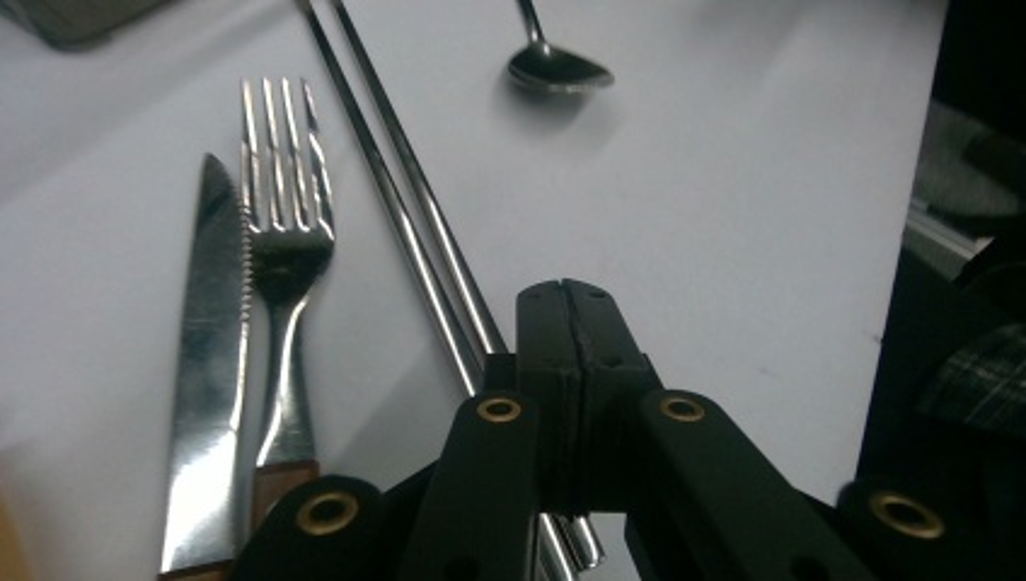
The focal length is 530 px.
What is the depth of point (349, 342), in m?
0.137
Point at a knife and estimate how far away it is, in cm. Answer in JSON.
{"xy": [202, 528], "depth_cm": 10.6}
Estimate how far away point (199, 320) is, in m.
0.128
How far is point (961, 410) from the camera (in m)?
0.262
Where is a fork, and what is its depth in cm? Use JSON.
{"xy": [286, 187], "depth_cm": 15.5}
